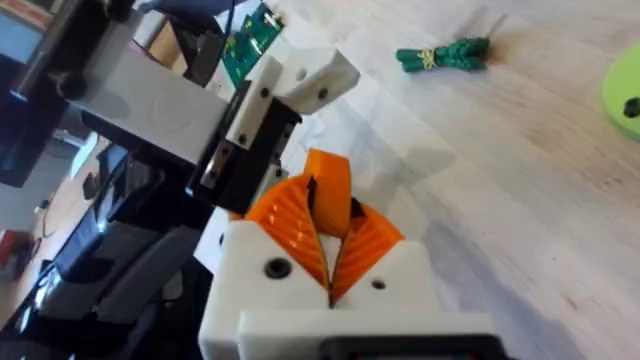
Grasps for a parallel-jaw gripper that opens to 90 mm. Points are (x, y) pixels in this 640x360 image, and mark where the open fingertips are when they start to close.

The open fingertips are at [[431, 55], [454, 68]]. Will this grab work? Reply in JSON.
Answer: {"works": false, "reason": "too_narrow"}

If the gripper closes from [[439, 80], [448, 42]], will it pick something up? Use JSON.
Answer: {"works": true}

